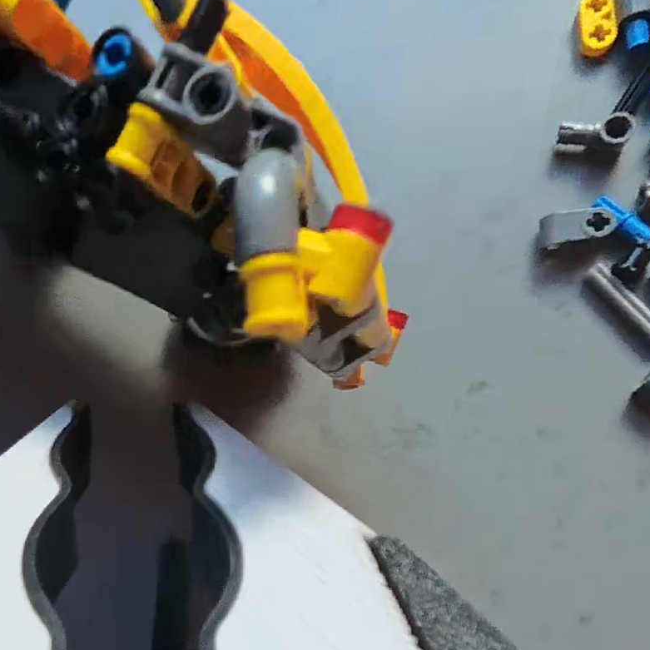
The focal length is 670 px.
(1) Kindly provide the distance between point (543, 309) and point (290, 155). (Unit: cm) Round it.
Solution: 10 centimeters.
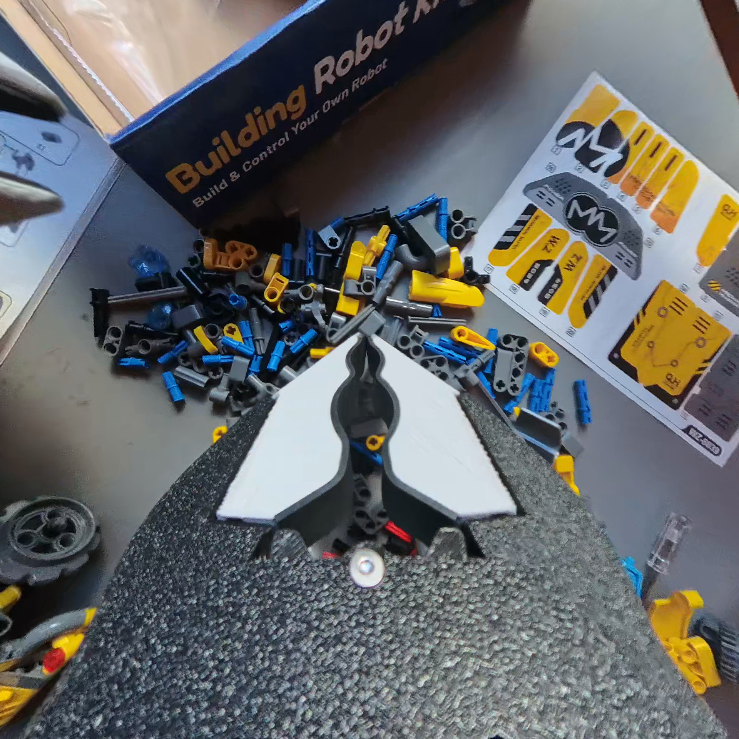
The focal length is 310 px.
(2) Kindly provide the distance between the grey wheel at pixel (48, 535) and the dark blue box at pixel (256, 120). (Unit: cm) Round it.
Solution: 20 centimeters.
